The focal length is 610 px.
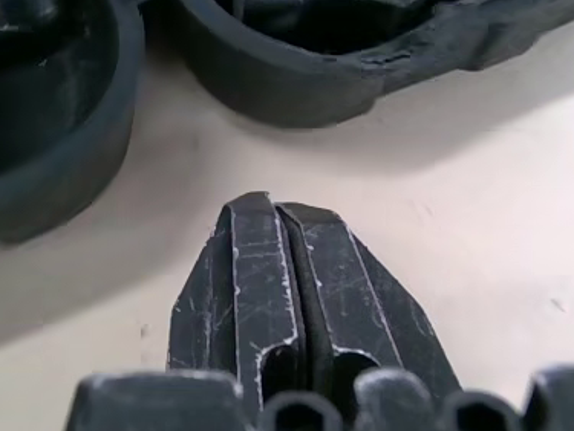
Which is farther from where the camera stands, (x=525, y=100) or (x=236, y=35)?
(x=525, y=100)

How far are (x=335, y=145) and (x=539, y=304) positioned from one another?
2.08 inches

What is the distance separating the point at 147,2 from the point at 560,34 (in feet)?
0.350

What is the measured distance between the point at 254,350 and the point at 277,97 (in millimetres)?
67

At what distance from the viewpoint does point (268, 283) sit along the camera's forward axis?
7.0 centimetres

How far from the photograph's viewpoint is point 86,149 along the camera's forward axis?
3.67 inches

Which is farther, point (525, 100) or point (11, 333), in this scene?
point (525, 100)

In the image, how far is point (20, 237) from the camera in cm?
10.5

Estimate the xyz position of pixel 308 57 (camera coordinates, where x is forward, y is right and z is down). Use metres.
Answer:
(0.108, 0.004, -0.029)

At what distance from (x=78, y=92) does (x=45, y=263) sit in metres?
0.034

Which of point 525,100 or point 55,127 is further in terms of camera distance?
point 525,100

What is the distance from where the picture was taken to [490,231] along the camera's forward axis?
0.132 metres

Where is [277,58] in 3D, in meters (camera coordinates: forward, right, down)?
(0.107, -0.002, -0.028)

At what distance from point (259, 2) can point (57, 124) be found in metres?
0.047

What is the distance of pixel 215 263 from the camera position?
77 millimetres

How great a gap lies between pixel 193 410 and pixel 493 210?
0.102 m

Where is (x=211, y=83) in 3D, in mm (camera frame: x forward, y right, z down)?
(124, -15, -28)

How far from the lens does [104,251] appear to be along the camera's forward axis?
11.4 cm

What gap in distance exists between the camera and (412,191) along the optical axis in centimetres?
13.2

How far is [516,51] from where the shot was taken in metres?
0.146

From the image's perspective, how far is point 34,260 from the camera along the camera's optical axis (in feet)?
0.362
